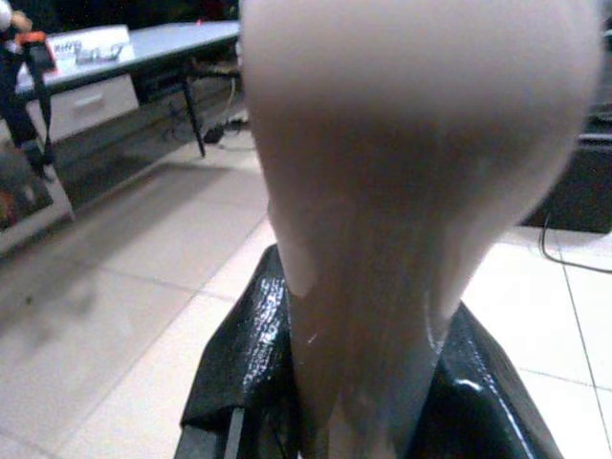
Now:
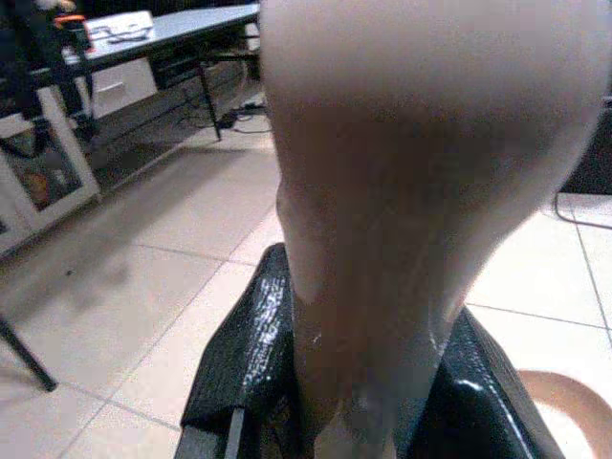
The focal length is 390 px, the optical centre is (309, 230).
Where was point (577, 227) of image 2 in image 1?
[564, 267]
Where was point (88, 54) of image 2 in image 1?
[47, 78]
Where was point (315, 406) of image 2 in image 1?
on the gripper
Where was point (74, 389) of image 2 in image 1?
[14, 440]
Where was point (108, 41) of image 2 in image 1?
[75, 61]
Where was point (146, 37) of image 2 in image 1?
[119, 57]
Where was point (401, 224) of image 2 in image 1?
moved
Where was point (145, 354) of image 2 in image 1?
[102, 397]
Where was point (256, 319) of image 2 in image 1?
on the gripper
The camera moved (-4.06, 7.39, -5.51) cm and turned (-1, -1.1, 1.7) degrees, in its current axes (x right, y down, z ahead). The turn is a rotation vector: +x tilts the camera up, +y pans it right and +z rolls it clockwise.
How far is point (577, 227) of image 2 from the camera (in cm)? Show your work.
Same point in image 1: (564, 267)
Lens distortion: small
With the camera's turn undone = (564, 267) rotated by (1, 1.1, -1.7) degrees = (575, 253)
Parallax in y = 253 − 227 = 26 px
Pixels from centre = 253 − 230 = 23 px
Depth = (focal length × move down − pixels from centre × move ahead) / parallax = (390 × 7.39 − 23 × (-5.51)) / 26 = (2882.1 − (-126.73)) / 26 = 3008.83 / 26 = 115.7 cm
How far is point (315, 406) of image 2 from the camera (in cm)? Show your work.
Same point in image 1: it moves with the camera, so can't triangulate
Estimated depth ≈ 6.0 cm
